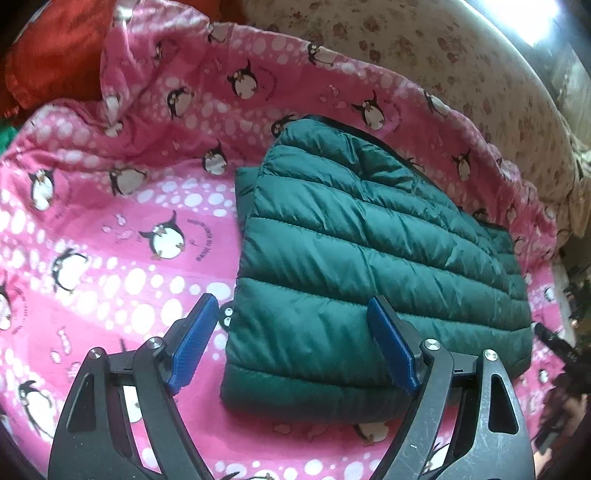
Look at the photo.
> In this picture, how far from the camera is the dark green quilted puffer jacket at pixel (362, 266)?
13.0 centimetres
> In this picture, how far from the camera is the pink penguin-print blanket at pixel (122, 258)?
16.3 centimetres
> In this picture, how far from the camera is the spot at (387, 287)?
12.6 centimetres
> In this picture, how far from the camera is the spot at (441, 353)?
6.2 centimetres
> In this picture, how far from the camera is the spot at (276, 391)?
10.0 centimetres
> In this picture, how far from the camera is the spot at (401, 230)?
14.8 centimetres
